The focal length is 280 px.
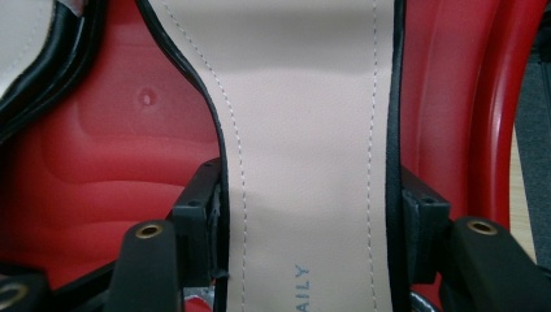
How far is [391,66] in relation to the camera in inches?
2.71

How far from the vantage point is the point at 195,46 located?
71 mm

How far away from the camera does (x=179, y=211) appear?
0.07m

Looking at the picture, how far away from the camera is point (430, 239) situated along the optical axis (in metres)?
0.07

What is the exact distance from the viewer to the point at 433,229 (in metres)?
0.07

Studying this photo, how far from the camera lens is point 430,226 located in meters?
0.07

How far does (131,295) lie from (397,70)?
74mm

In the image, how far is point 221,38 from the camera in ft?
0.23

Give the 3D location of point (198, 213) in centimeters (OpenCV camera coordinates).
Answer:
(-1.7, 1.3, 6.4)

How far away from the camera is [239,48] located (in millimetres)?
71

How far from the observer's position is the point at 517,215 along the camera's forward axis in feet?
1.38

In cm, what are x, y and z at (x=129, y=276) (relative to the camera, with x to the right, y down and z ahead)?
(-2.7, 2.2, 5.2)

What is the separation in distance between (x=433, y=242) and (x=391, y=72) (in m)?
0.04

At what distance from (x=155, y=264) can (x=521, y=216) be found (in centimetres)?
54.2

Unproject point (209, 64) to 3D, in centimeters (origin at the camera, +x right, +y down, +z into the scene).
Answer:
(-1.6, -2.3, 7.1)

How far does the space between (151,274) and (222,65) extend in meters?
0.05
